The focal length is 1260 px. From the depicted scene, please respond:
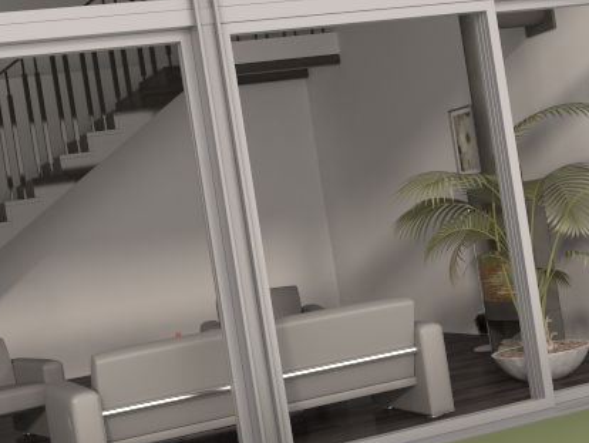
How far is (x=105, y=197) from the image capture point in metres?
12.7

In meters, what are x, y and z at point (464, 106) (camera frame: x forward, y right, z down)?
(10.42, 1.41, -0.96)

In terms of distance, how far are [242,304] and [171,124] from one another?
716 centimetres

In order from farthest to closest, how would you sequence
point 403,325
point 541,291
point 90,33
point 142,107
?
1. point 142,107
2. point 541,291
3. point 403,325
4. point 90,33

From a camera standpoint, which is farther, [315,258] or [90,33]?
[315,258]

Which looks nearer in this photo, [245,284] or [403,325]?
[245,284]

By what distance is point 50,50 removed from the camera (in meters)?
5.93

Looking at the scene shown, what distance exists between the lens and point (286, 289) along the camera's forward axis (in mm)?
9813

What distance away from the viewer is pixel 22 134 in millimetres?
12478

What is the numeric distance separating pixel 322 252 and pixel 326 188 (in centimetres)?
69

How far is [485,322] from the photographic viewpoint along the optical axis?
964cm

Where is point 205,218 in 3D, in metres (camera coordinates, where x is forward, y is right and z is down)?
(6.20, -0.43, -0.01)

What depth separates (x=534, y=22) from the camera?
9.08 meters

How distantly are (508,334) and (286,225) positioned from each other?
4.43 metres

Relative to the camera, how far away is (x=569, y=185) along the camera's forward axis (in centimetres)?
850

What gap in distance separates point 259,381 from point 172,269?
22.7 ft

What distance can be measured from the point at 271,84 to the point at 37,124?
2.50 m

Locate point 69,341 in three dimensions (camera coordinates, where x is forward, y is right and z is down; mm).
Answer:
(12539, -2224, 1180)

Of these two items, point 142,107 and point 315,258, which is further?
point 315,258

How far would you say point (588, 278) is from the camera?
9.09 m

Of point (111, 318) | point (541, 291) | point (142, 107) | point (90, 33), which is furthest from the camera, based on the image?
point (111, 318)

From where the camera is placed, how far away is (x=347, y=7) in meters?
6.38

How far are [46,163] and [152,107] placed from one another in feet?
4.01
